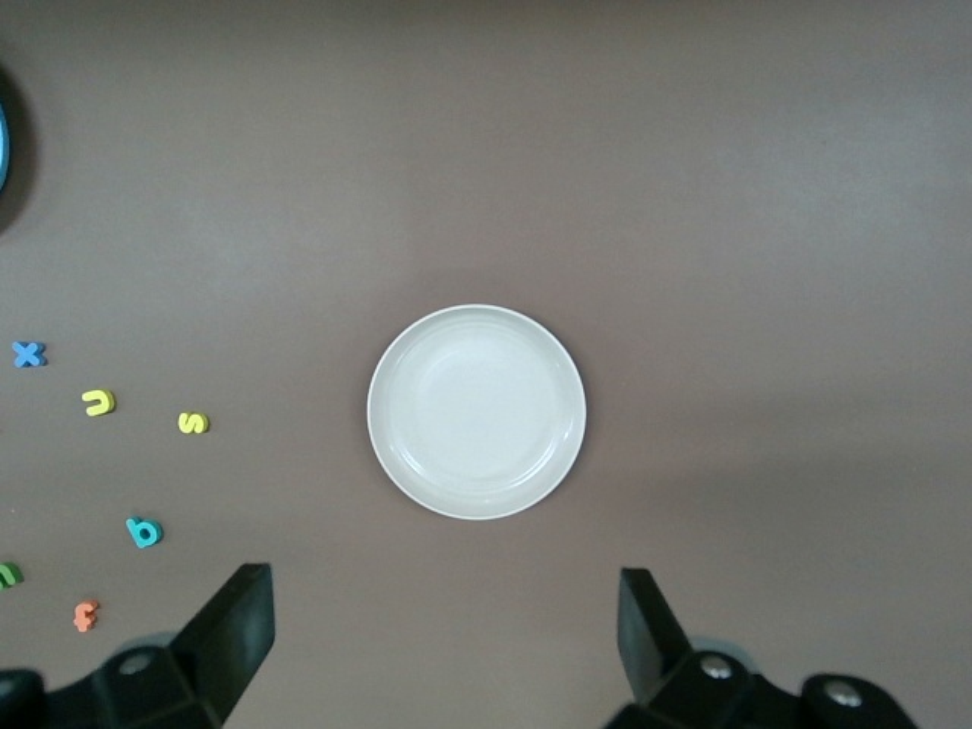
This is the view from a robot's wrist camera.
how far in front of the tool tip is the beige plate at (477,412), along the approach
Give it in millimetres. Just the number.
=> 388
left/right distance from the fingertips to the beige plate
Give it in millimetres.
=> right: 3
